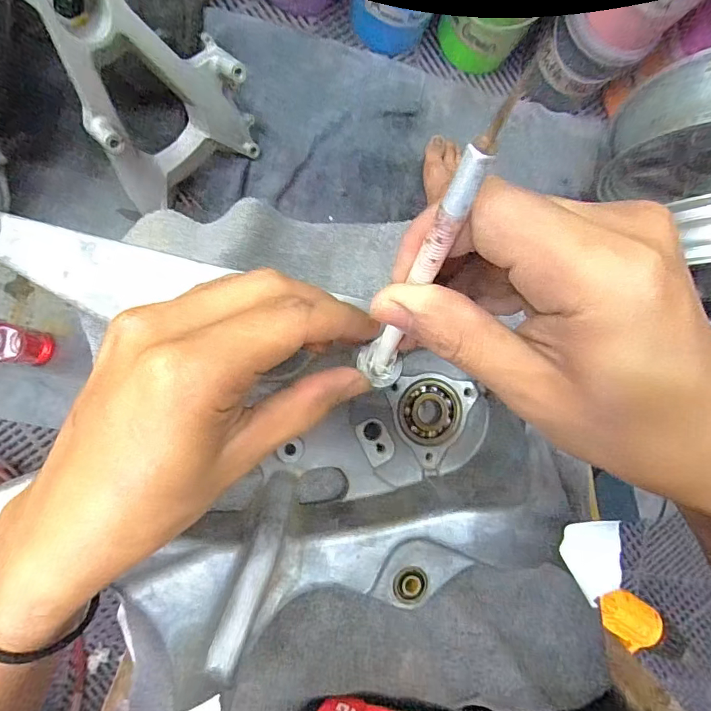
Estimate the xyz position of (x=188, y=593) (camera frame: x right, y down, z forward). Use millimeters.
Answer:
(-87, 124, 233)

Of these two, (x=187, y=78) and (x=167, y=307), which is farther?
(x=187, y=78)

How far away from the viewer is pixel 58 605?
15.1 centimetres

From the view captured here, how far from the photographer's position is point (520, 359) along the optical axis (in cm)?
13.8

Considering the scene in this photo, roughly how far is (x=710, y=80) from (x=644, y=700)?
719mm

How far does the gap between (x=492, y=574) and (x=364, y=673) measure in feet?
0.375

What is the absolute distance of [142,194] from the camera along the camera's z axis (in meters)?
0.657

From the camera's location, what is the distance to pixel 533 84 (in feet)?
2.647

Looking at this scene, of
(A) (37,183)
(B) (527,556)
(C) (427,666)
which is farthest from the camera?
(A) (37,183)

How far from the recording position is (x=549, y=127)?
2.655ft

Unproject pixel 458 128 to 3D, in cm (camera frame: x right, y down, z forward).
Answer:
(18.2, -40.1, 78.6)

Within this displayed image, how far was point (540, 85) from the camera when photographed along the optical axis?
0.802 metres

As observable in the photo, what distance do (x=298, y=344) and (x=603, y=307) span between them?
9.3 cm

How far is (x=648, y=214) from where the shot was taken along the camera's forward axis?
0.414 feet

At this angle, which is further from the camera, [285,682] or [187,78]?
[187,78]

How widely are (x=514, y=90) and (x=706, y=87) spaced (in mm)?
325

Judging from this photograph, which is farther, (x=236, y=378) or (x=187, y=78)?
(x=187, y=78)

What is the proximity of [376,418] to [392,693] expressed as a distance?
194 mm

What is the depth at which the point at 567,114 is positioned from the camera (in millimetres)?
817

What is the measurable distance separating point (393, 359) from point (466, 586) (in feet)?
0.720

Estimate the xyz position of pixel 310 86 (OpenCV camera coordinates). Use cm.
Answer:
(-7.3, -43.5, 71.9)

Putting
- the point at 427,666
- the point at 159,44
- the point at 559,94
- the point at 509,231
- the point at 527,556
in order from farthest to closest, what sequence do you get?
1. the point at 559,94
2. the point at 159,44
3. the point at 427,666
4. the point at 527,556
5. the point at 509,231

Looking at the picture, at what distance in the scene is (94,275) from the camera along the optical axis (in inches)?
9.70
